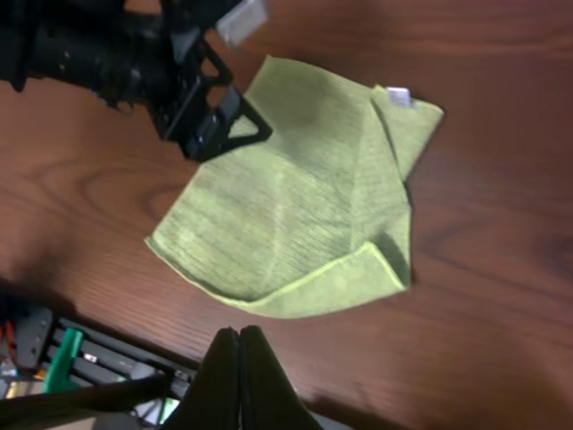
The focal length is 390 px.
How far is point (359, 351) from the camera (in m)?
0.36
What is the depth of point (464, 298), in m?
0.34
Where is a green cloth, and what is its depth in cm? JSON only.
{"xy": [281, 233], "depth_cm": 42.0}
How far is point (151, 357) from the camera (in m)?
0.41
